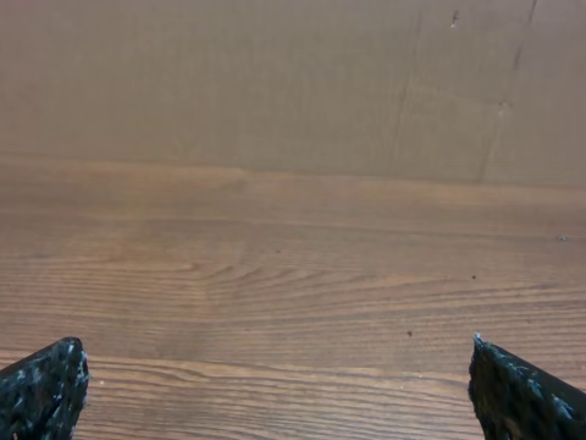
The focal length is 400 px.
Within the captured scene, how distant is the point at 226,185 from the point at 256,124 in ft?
0.349

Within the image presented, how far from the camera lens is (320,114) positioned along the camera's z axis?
0.586 meters

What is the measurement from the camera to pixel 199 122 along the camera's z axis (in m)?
0.592

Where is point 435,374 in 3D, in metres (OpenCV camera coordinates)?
(0.108, 0.117, 0.301)

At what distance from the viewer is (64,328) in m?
0.316

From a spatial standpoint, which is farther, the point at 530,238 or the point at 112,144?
the point at 112,144

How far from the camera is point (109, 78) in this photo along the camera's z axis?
56.2 centimetres

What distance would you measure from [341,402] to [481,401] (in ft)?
0.667

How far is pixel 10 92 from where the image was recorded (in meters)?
0.573

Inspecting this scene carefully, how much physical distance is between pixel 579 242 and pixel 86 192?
0.629 meters

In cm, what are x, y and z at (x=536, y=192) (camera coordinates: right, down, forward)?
(37.1, -4.2, 60.9)

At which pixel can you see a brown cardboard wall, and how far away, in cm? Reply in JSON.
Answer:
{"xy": [260, 86], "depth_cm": 56.6}

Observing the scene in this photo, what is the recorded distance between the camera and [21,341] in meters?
0.301

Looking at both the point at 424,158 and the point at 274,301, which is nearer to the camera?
the point at 274,301

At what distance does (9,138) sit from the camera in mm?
608

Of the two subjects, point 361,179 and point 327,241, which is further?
point 361,179

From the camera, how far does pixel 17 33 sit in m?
0.534

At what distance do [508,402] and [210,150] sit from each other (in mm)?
576
